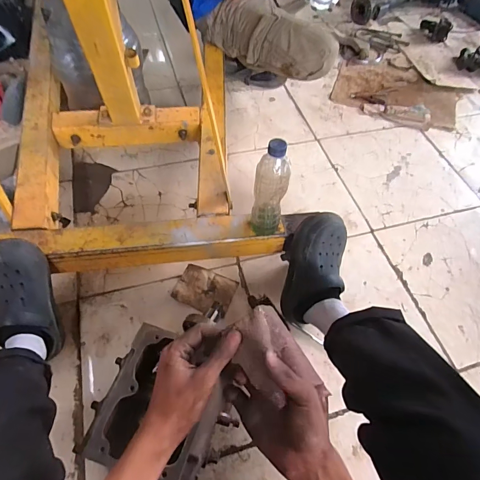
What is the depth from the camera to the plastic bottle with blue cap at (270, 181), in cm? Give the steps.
Opposite edges: (278, 138), (264, 235)
True span across the view: about 19.2 cm
Span in pixels = sqrt((278 - 264)^2 + (235 - 138)^2) = 98 px
Focal length: about 350 px
Distance = focal length * true span / span in pixels = 350 * 19.2 / 98 = 68.6 cm
